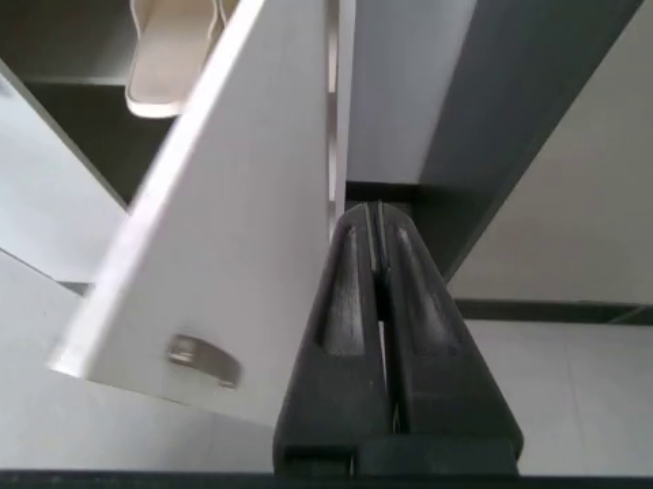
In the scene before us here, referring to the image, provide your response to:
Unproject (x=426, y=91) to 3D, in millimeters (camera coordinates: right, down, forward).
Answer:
(180, -275, 791)

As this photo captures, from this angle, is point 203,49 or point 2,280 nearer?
point 203,49

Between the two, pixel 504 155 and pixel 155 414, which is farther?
pixel 155 414

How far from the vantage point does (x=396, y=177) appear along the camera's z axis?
1.05 metres

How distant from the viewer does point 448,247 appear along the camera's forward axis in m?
0.70

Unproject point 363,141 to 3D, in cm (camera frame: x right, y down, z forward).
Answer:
(8.0, -21.9, 94.4)

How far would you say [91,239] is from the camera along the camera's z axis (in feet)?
2.29

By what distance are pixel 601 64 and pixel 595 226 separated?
30.8cm

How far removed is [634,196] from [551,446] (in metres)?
0.64

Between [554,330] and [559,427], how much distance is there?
20.8 cm

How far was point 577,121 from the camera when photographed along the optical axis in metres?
0.40

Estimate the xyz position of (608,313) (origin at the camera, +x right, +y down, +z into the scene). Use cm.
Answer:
(63.5, 15.5, 97.4)

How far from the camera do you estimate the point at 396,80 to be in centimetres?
77.8

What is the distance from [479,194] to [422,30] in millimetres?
296

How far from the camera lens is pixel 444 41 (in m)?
0.69

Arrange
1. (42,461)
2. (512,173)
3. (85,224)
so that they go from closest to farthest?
1. (512,173)
2. (85,224)
3. (42,461)

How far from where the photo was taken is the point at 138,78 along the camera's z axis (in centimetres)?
46.5

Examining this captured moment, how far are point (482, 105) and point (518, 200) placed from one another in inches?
5.46

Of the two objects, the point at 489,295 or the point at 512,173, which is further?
the point at 489,295

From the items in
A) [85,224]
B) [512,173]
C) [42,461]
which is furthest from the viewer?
[42,461]

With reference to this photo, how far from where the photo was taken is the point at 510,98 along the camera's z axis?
1.561 ft

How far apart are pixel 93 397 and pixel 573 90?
1.04 m

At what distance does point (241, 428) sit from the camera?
0.94 metres
